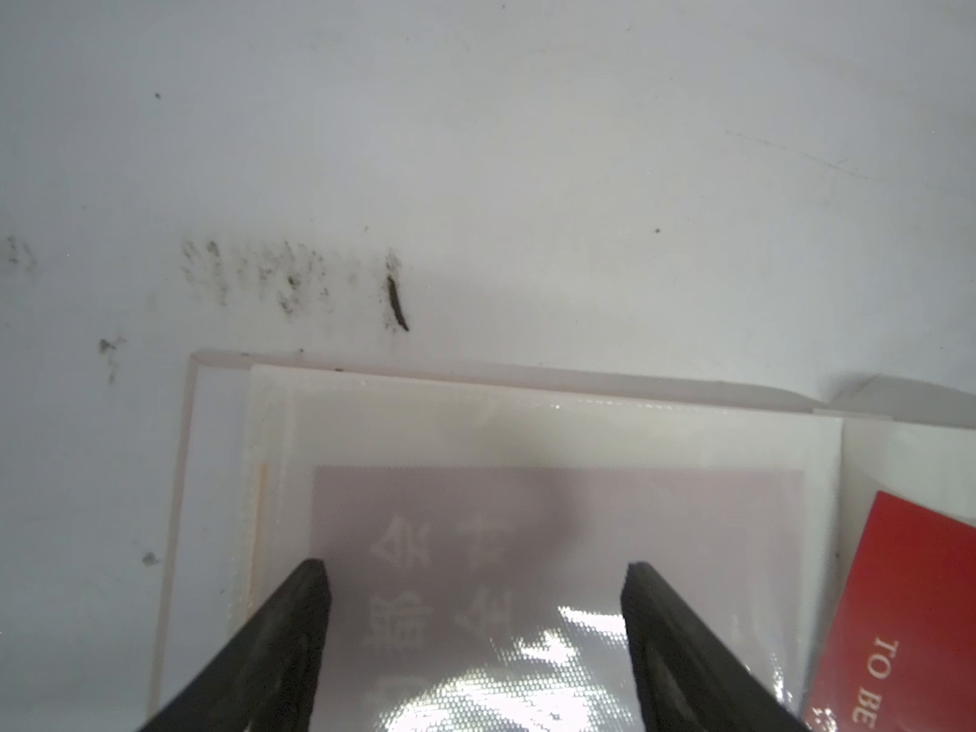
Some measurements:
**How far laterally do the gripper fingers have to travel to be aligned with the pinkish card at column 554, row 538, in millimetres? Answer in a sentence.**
The lateral move that lines the hand up with the pinkish card at column 554, row 538 is 19 millimetres to the right.

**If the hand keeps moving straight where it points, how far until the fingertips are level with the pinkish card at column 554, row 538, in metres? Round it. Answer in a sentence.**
Along where the gripper points, the separation between its tips and the pinkish card at column 554, row 538 is 0.02 metres.

